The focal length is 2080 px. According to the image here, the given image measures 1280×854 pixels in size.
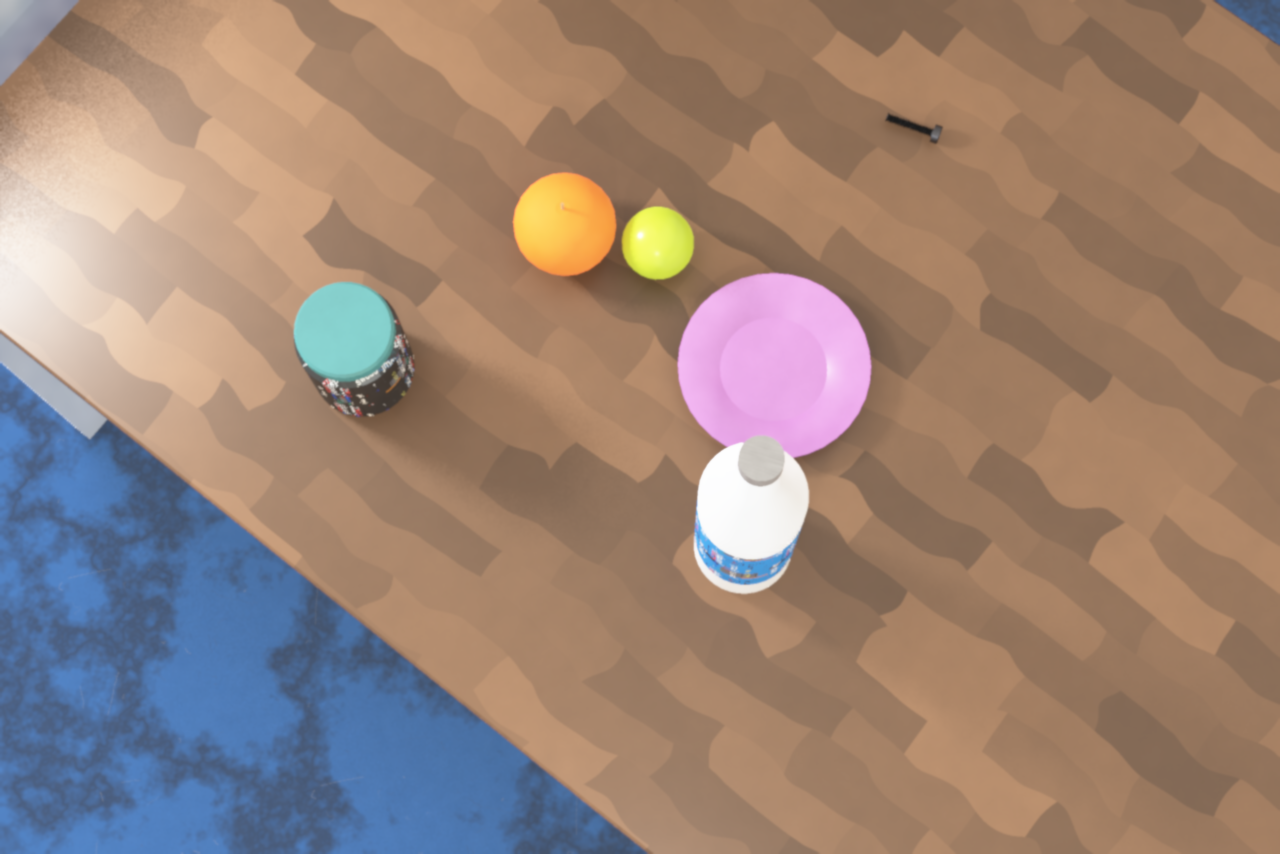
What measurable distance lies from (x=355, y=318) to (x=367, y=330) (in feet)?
0.04

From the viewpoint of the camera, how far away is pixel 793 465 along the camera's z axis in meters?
1.43

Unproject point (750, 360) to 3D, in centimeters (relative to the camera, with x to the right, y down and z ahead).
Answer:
(8.7, -5.3, 164.8)

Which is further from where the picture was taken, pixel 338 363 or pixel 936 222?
pixel 936 222

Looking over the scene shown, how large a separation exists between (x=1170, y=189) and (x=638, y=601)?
54.5 centimetres

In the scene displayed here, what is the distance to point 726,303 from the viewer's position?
1650mm

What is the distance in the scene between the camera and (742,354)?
1.65 metres

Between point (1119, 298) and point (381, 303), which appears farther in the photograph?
point (1119, 298)

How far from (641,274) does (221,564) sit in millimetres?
981

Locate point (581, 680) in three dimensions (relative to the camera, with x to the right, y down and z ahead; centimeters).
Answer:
(-4.5, 19.4, 159.3)

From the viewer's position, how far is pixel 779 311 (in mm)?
1655

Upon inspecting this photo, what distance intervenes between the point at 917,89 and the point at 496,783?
1.04m

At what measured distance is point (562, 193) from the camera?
1.61 metres

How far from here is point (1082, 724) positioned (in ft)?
5.19

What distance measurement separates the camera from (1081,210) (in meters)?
1.68

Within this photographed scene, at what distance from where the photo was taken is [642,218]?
1.63 meters
